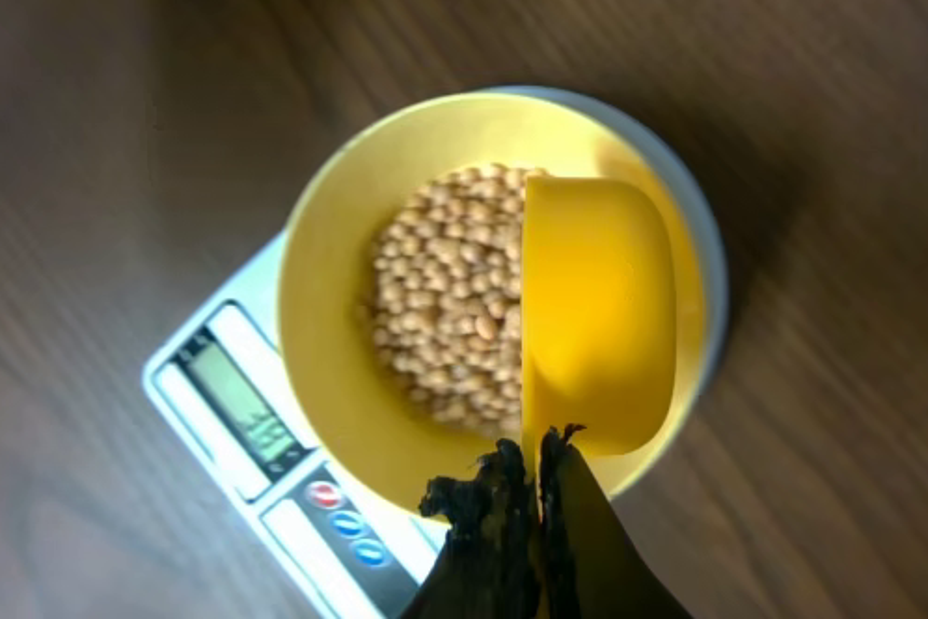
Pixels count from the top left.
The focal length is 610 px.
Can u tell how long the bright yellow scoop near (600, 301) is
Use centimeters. Maybe 5.4 centimeters.
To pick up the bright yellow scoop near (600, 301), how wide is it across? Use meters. Probably around 0.029 meters.
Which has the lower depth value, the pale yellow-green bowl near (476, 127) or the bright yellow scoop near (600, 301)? The bright yellow scoop is closer to the camera.
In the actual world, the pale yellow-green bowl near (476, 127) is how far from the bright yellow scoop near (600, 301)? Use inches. Close to 3.3 inches.
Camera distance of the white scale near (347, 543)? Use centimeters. Maybe 23.8 centimeters.
